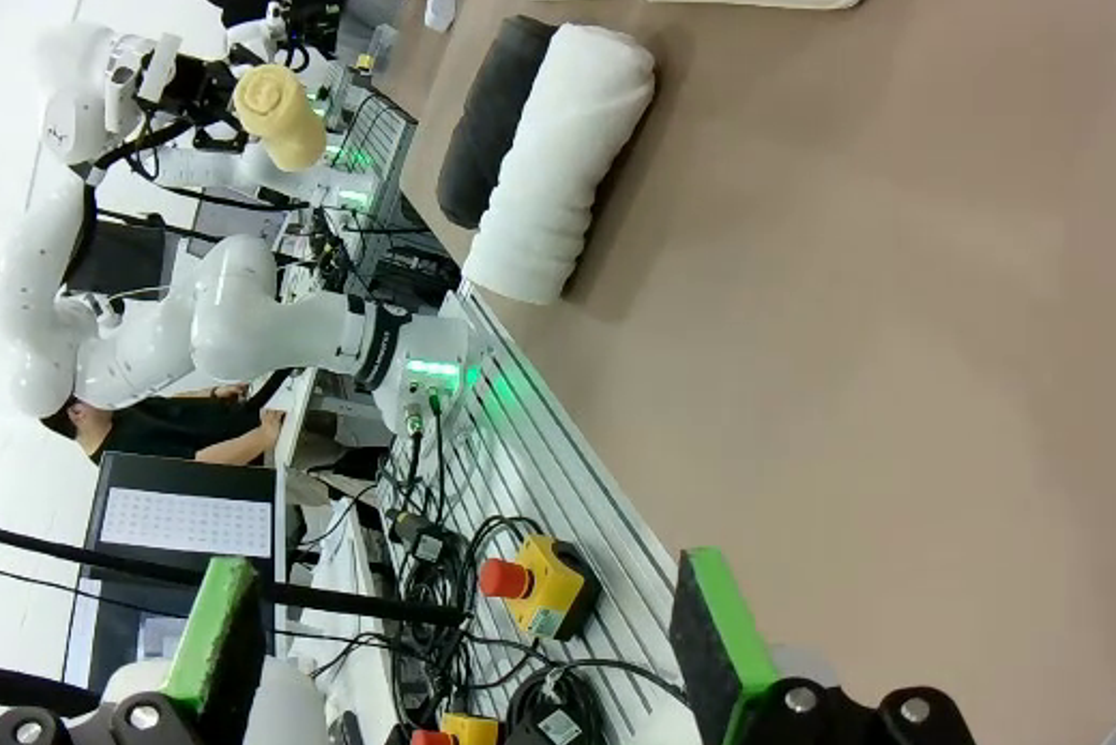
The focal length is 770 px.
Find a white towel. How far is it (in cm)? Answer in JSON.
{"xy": [593, 86], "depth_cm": 51.7}
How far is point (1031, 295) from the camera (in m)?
0.249
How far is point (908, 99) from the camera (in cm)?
32.4
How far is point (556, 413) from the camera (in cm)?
87.8
